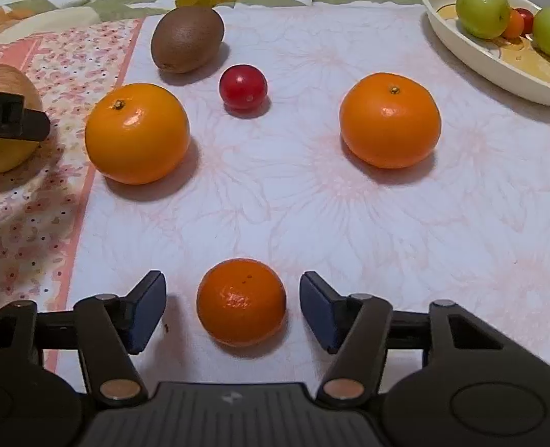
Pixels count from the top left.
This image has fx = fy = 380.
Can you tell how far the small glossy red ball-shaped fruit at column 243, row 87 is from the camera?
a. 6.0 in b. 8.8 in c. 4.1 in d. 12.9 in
b
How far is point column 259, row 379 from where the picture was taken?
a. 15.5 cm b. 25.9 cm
a
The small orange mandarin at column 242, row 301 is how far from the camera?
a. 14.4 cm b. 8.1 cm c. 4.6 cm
a
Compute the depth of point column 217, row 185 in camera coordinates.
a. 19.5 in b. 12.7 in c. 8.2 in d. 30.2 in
c
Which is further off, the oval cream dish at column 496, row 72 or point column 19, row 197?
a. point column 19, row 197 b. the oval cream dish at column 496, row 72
b
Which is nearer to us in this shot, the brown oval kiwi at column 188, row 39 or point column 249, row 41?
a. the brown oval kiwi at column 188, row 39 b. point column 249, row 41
a
